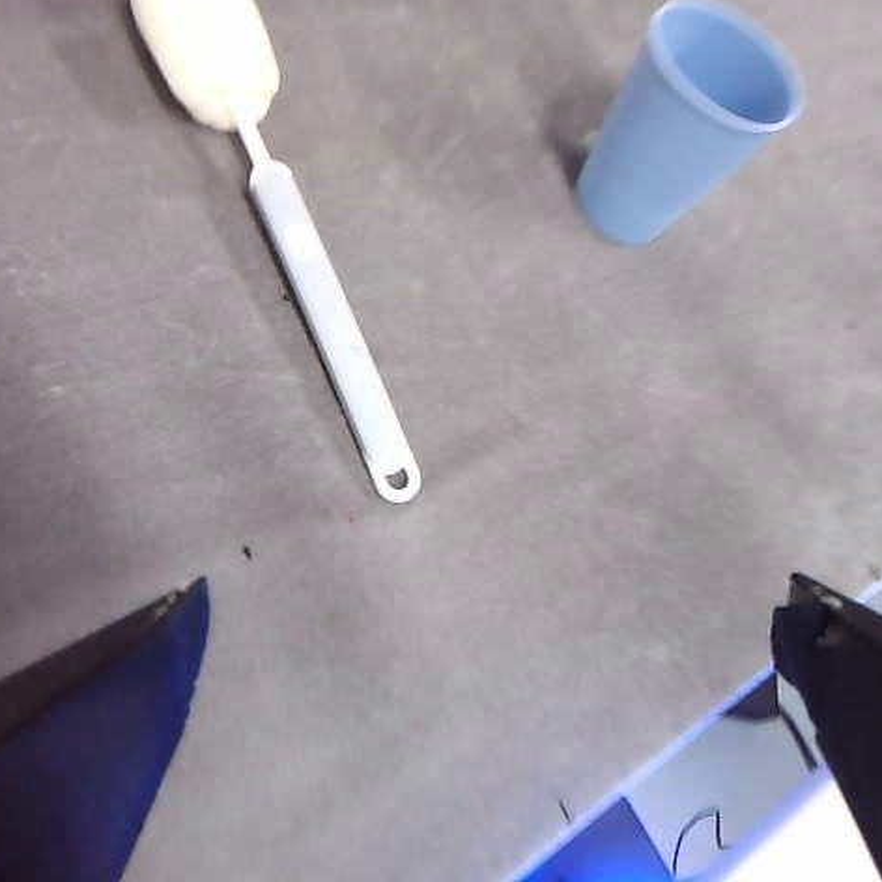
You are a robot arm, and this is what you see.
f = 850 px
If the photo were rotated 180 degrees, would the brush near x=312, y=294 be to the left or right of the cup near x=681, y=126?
right

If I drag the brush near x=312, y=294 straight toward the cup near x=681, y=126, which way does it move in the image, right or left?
right

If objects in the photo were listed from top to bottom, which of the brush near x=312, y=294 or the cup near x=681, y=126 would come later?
the brush

